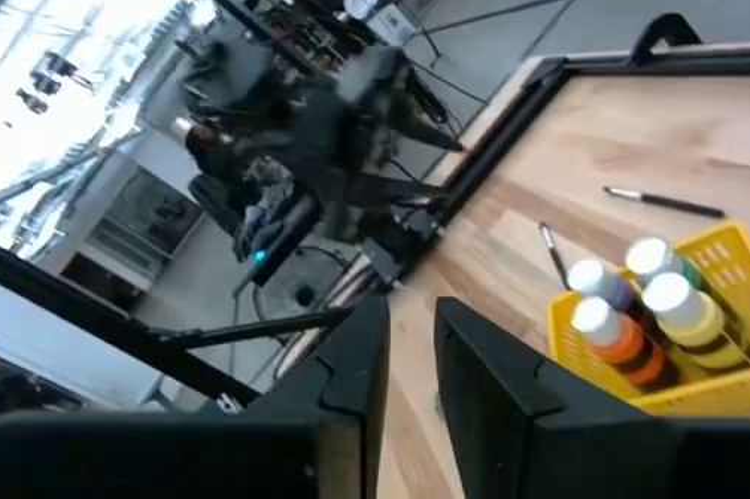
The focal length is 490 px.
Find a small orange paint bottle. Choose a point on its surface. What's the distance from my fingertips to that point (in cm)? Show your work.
Where the fingertips would meet: at (414, 315), depth ≈ 10.9 cm
Small orange paint bottle: at (616, 340), depth ≈ 31.2 cm
Ahead = object depth − fingertip depth = 31.2 − 10.9 = 20.3 cm
Right of the fingertips ≈ 15.1 cm
Down from the fingertips ≈ 5.1 cm
Distance = √(ahead² + right² + down²) = √(20.3² + 15.1² + 5.1²) = 25.8 cm
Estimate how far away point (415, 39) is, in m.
5.224
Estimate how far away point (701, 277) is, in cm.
31.8
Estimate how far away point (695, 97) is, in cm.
51.0
